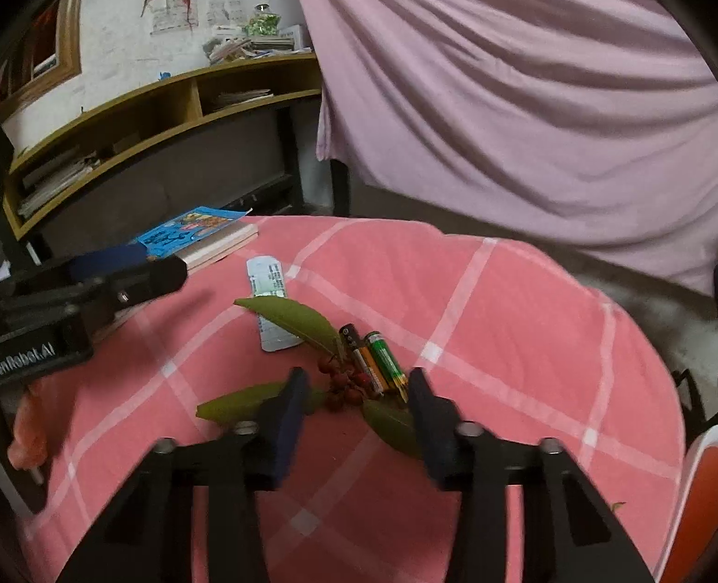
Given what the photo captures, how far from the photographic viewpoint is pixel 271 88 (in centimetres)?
79.1

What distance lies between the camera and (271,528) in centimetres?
7.7

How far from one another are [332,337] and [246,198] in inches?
44.85

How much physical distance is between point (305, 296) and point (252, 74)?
95.1 cm

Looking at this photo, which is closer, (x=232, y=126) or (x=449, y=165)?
(x=449, y=165)

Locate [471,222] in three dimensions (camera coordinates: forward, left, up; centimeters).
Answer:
(89.7, -38.5, 23.8)

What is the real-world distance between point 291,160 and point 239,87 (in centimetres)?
52.6

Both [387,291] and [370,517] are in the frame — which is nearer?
[370,517]

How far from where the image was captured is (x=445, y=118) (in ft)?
2.218

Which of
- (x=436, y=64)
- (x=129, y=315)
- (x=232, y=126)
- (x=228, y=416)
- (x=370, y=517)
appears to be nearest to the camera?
(x=370, y=517)

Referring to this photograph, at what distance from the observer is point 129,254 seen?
140 millimetres

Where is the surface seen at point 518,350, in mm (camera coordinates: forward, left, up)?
(134, -87, -31)

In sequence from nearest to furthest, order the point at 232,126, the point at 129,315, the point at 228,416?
the point at 228,416
the point at 129,315
the point at 232,126

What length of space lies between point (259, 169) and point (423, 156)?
74.0 centimetres

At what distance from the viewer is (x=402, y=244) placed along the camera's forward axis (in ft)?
0.631

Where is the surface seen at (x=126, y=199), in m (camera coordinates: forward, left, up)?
(0.687, 0.789, 0.324)

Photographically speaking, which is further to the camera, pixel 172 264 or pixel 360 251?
pixel 360 251

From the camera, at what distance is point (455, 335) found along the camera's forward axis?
0.477ft

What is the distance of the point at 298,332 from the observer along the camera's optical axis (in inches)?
5.46

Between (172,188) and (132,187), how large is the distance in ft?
0.554

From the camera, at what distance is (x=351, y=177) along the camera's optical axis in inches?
43.62

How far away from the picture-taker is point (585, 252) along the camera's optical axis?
64.6cm

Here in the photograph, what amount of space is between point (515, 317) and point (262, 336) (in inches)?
5.63
